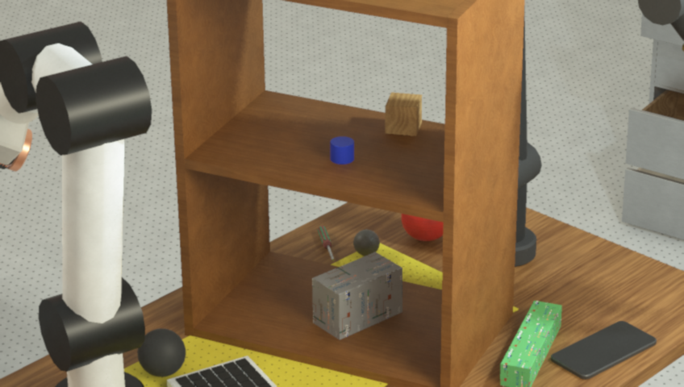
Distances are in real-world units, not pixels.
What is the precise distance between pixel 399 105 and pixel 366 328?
0.34 m

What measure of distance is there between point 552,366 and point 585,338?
0.08 metres

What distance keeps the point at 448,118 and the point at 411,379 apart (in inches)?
16.94

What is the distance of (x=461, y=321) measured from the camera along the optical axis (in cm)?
273.9

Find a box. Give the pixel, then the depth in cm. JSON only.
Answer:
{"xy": [357, 295], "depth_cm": 286.3}

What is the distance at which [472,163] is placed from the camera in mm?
2648

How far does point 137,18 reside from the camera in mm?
5921

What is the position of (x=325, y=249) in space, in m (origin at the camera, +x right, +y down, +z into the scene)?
(-0.027, 0.091, 3.146)

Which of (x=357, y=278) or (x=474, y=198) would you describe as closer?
(x=474, y=198)

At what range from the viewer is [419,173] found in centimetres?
272.6

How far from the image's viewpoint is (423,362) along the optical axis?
9.245 ft

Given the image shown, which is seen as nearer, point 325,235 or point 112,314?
point 112,314

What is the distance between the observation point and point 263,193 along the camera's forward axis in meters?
3.04

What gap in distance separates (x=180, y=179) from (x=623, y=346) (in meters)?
0.70

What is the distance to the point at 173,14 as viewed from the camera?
2.67 metres

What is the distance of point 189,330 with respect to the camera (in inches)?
114.54

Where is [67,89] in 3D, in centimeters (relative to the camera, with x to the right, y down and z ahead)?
(-33.8, -12.8, 238.9)

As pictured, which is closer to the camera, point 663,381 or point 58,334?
point 58,334
